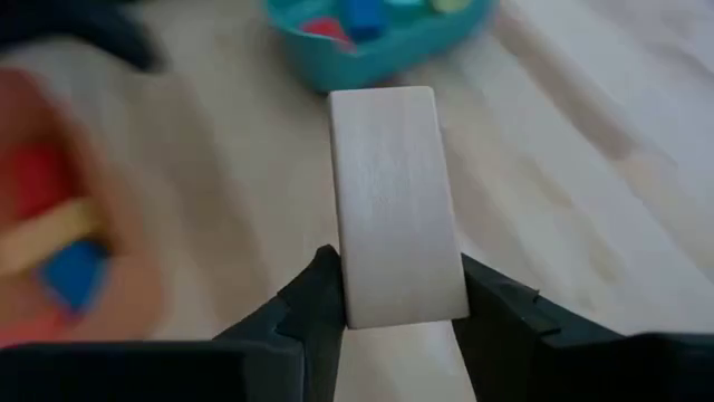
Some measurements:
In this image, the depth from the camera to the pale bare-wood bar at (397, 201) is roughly 8.7 cm.
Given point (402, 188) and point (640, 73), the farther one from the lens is point (640, 73).
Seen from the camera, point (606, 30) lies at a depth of 31.9 cm.
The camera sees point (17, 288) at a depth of 25.3 cm.
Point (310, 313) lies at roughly 6.7 cm from the camera.
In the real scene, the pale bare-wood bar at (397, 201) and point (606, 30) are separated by 35.0 cm, point to point.
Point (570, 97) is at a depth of 29.4 cm.
